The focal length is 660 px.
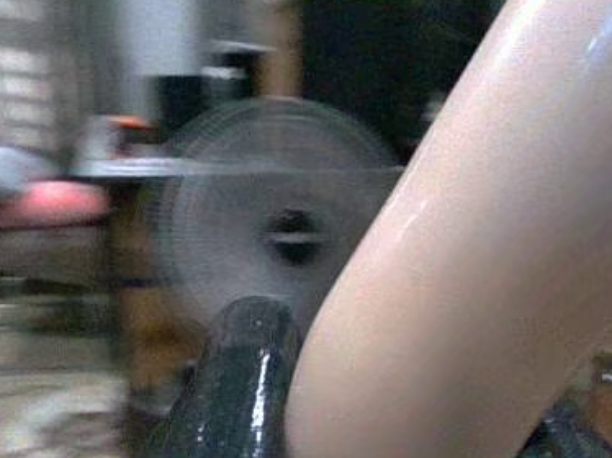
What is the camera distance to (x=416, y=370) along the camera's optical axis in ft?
0.188

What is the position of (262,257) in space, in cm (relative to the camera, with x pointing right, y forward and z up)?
(-6.5, 99.6, -4.4)

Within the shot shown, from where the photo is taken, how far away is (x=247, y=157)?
0.997 meters

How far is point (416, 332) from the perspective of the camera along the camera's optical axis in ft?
0.189

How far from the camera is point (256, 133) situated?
1003 millimetres

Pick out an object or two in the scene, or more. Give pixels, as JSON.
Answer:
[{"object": "dustpan handle", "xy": [499, 228]}]

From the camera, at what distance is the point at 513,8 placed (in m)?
0.068

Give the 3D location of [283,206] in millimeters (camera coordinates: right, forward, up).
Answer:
(-34, 1004, 32)

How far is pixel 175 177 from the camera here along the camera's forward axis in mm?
979

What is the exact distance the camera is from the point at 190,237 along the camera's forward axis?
97.9cm

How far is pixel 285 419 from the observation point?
0.215 feet
